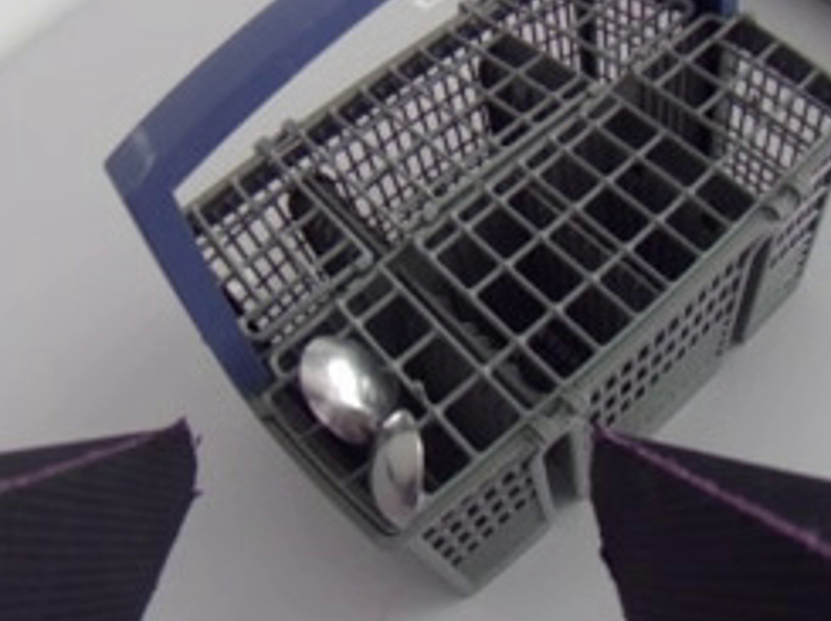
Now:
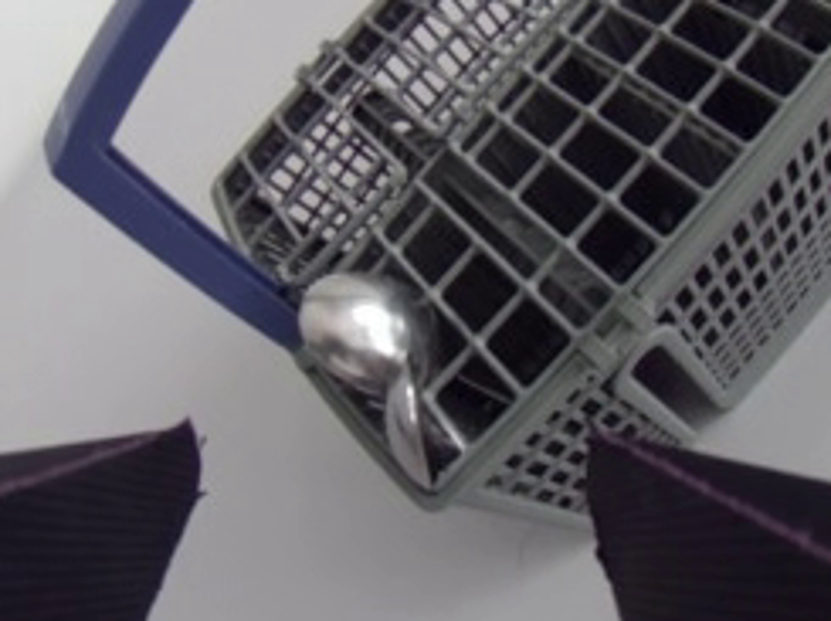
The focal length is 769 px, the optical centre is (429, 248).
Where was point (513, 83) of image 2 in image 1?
[475, 199]
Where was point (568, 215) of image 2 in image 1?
[519, 317]
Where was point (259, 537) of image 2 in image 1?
hidden
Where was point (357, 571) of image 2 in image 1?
[219, 615]
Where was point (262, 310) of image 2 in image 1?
[241, 356]
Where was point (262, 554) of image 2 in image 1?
hidden
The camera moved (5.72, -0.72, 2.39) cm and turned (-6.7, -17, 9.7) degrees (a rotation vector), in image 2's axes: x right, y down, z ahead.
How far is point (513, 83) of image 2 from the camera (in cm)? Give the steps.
In image 1: (475, 199)
Lens distortion: small
Corrected for the turn = (475, 199) rotated by (6.7, 17, -9.7) degrees = (699, 73)
Shift in x = 699 - 513 = 186 px
Pixels from centre = 699 - 429 = 270 px
Depth = (focal length * move right - pixels from centre * move ahead) / shift = (769 * 5.72 - 270 * 2.39) / 186 = (4398.68 - 645.3) / 186 = 3753.38 / 186 = 20.2 cm
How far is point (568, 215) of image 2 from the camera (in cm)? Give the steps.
In image 1: (519, 317)
Lens distortion: small
Corrected for the turn = (519, 317) rotated by (6.7, 17, -9.7) degrees = (768, 191)
Shift in x = 768 - 568 = 200 px
Pixels from centre = 768 - 429 = 339 px
Depth = (focal length * move right - pixels from centre * move ahead) / shift = (769 * 5.72 - 339 * 2.39) / 200 = (4398.68 - 810.21) / 200 = 3588.47 / 200 = 17.9 cm
